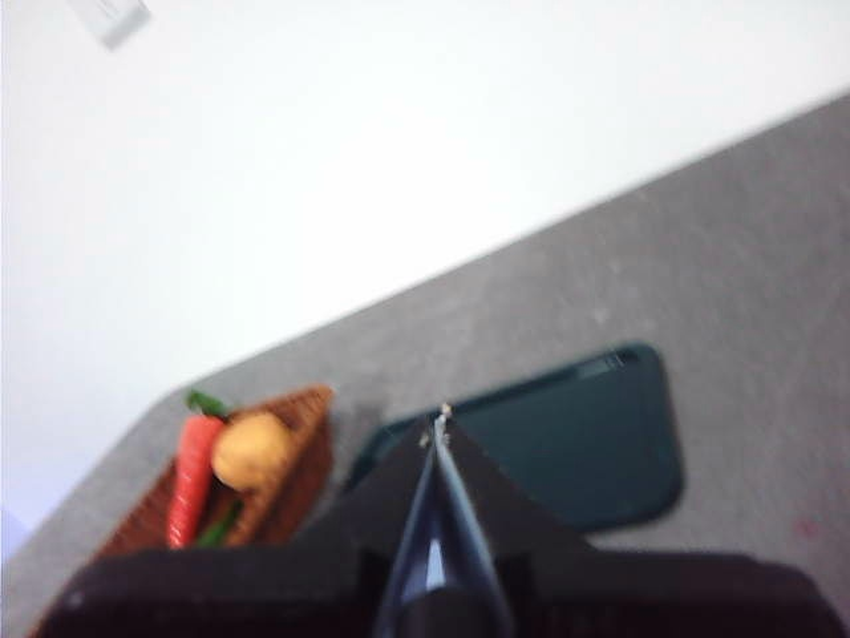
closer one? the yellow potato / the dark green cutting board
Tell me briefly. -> I'd say the dark green cutting board.
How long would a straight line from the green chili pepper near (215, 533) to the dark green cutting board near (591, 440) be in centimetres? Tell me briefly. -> Straight line: 34.1cm.
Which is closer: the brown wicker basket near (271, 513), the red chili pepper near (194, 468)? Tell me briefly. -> Going with the brown wicker basket.
